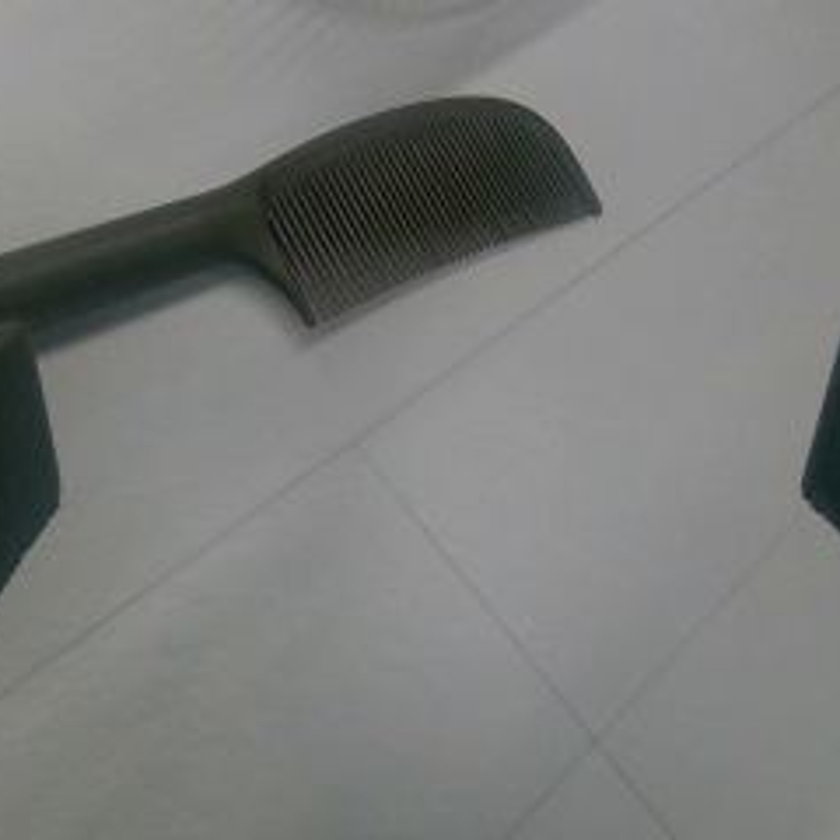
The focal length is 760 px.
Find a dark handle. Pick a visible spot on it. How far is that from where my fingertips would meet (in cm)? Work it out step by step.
Where the fingertips would meet: at (415, 387), depth ≈ 10.8 cm
Dark handle: at (96, 267), depth ≈ 18.2 cm
Forward = object depth - fingertip depth = 18.2 - 10.8 = 7.4 cm
Right of the fingertips ≈ -7.3 cm
Down from the fingertips ≈ -3.2 cm
Total distance = sqrt(forward^2 + right^2 + down^2) = sqrt(7.4^2 + (-7.3)^2 + (-3.2)^2) = 10.9 cm
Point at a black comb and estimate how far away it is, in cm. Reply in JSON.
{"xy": [439, 180], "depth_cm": 22.2}
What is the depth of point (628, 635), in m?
0.192
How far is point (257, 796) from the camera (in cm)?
16.3
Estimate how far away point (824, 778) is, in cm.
18.9
